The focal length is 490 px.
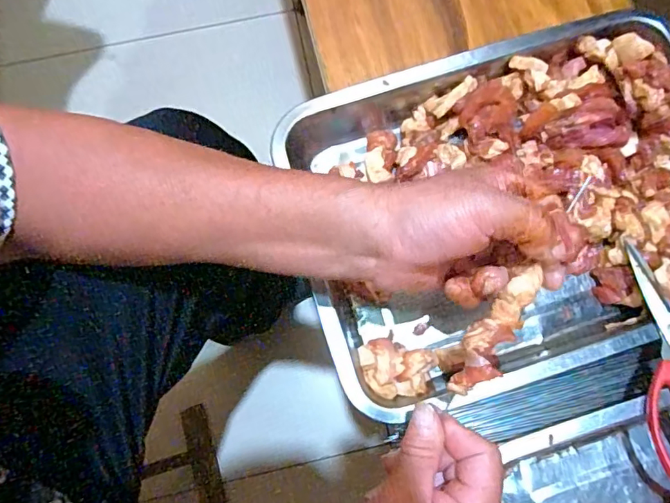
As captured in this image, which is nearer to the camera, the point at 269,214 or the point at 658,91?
the point at 269,214

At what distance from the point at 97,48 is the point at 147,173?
2.824 ft

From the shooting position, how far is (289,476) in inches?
29.59

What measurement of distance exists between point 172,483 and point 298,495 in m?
0.19

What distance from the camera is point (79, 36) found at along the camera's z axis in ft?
3.35

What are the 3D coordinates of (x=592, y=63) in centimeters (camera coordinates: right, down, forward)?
(21.6, -15.6, 40.8)

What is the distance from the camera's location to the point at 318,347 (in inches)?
31.51

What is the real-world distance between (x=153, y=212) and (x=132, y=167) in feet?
0.09

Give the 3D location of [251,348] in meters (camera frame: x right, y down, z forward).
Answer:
(-0.132, 0.159, 0.792)

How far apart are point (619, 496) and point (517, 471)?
77 millimetres

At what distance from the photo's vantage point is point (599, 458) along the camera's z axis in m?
0.34

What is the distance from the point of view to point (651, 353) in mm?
343

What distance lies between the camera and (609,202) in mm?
369

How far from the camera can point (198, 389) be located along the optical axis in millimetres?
768

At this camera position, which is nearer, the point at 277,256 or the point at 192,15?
the point at 277,256

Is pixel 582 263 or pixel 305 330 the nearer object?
pixel 582 263

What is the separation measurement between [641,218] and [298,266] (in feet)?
0.88

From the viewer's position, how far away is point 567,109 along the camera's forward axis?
373mm

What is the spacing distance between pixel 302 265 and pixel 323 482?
589 millimetres

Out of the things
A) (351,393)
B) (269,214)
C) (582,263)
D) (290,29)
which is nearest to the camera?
(269,214)

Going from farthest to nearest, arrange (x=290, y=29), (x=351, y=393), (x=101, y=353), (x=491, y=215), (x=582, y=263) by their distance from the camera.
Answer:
(x=290, y=29), (x=101, y=353), (x=582, y=263), (x=351, y=393), (x=491, y=215)

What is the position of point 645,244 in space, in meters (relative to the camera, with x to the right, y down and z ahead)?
(0.239, -0.005, 0.357)

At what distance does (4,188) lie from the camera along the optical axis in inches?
10.99
